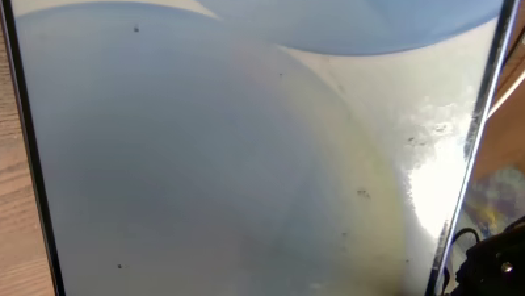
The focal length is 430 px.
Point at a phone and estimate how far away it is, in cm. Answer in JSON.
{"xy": [255, 75], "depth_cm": 6.8}
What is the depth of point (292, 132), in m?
0.071
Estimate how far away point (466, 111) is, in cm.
7.1
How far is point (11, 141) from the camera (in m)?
0.248
